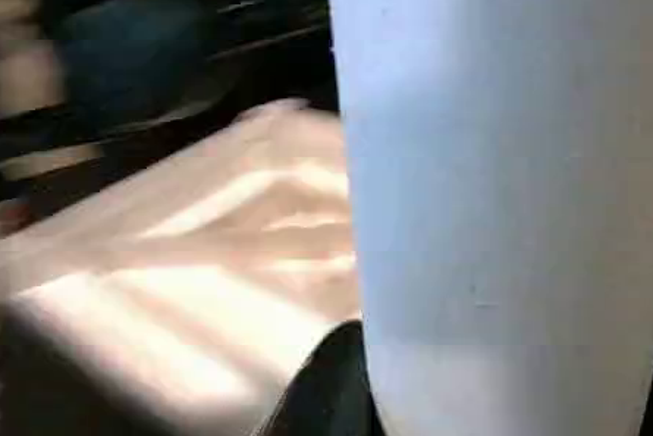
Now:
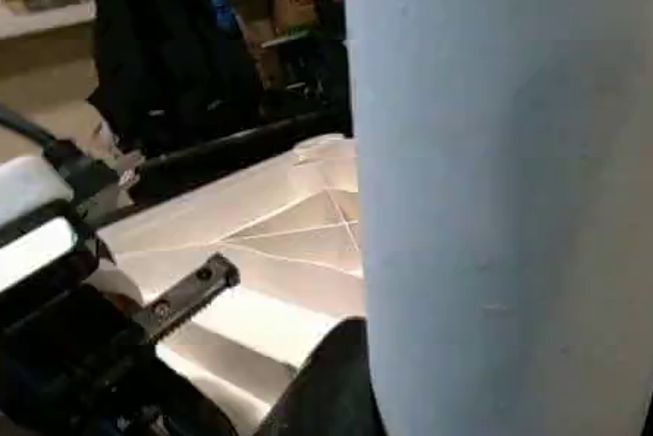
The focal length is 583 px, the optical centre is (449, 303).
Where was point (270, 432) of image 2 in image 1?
on the gripper
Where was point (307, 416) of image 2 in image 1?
on the gripper
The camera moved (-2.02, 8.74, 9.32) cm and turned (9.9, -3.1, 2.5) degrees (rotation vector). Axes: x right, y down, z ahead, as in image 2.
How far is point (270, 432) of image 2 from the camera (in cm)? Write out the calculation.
Match in image 1: it moves with the camera, so can't triangulate
Depth: about 6.3 cm
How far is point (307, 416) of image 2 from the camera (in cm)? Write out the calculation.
Match in image 1: it moves with the camera, so can't triangulate
Depth: about 6.4 cm
